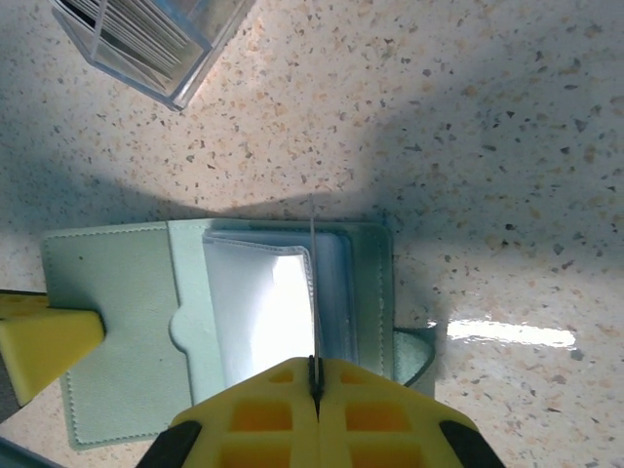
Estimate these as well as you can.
3D distance between pixel <266, 38> and pixel <364, 314>: 4.2in
depth at pixel <266, 38>: 5.4in
pixel <389, 272> distance from viewpoint: 5.4in
proximity winner pixel <387, 19> vs pixel <357, 346>: Pixel <387, 19>
foreground pick, pixel <362, 444> vs pixel <486, 396>: Pixel <362, 444>
